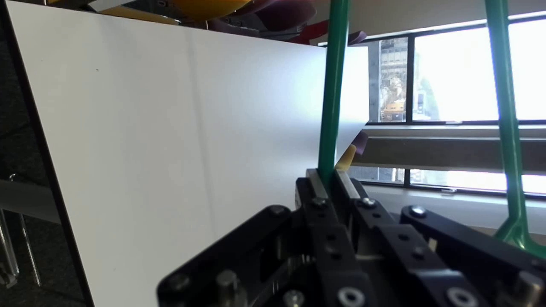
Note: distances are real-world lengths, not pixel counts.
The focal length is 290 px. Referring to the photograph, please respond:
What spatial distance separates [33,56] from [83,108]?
9.5cm

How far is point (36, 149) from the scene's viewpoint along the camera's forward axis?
106.0 centimetres

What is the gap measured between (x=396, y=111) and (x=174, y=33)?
3.304 meters

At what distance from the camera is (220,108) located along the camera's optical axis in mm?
808

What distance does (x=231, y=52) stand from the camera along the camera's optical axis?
0.843 meters

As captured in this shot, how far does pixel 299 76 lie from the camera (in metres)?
1.316

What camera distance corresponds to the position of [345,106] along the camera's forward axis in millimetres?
2119

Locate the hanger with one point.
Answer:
(332, 102)

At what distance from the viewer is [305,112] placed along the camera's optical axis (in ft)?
4.560

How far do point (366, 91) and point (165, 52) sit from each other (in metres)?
2.570

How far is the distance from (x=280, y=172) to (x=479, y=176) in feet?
10.162

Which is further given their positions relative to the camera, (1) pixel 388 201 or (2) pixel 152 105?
(1) pixel 388 201

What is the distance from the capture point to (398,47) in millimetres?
3286

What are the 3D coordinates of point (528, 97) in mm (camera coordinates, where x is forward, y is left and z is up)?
(2837, -2522, 546)

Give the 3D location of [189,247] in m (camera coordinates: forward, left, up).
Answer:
(0.718, 0.196, -0.232)

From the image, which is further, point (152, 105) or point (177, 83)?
point (177, 83)

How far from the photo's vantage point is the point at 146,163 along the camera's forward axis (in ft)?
1.953

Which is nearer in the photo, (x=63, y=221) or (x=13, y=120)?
(x=63, y=221)
